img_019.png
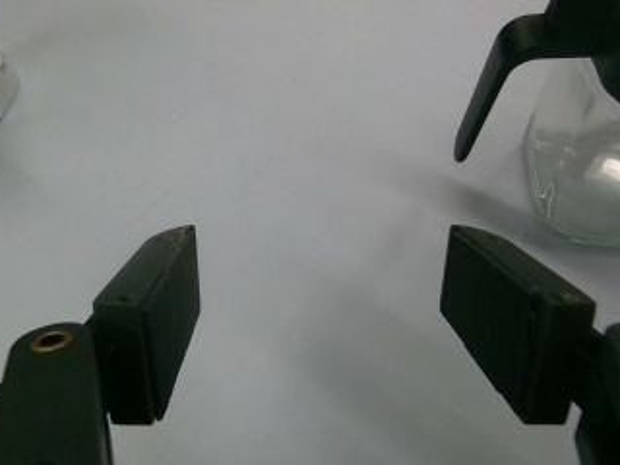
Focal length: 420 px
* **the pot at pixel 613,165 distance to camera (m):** 0.195
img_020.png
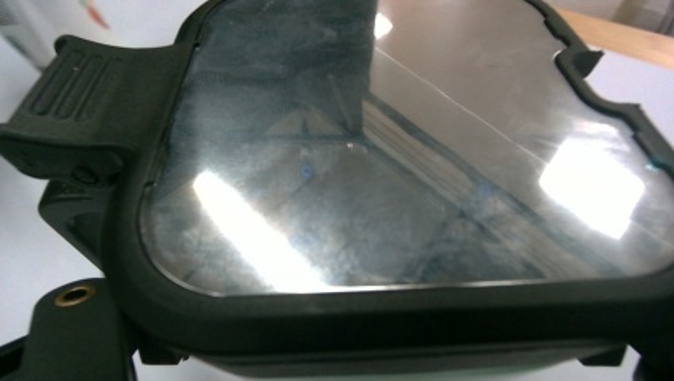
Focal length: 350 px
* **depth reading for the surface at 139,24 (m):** 0.303
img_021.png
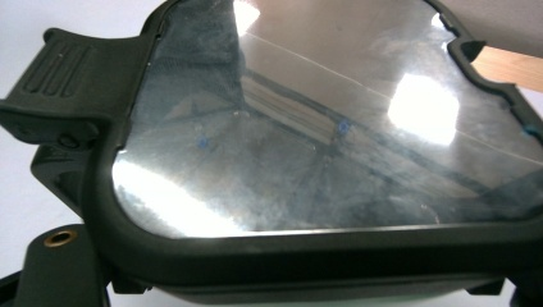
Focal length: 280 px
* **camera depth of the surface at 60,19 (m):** 0.312
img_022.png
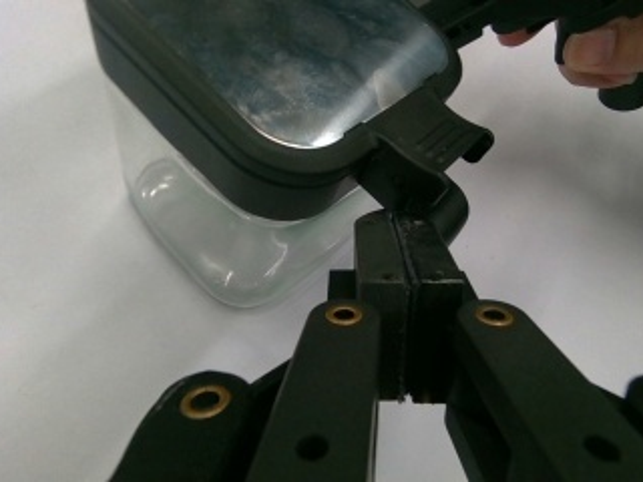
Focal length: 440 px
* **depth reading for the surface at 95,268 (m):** 0.151
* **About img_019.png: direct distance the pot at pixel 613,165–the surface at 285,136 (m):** 0.156
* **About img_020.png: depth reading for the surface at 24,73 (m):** 0.265
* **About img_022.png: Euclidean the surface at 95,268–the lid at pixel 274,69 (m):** 0.094
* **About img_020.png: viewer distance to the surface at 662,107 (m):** 0.201
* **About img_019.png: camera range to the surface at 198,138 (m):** 0.241
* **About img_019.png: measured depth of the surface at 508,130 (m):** 0.216
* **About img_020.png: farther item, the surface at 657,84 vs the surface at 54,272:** surface at 657,84
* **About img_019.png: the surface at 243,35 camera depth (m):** 0.300
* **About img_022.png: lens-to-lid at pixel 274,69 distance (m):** 0.104
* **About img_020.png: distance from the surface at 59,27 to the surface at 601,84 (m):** 0.312
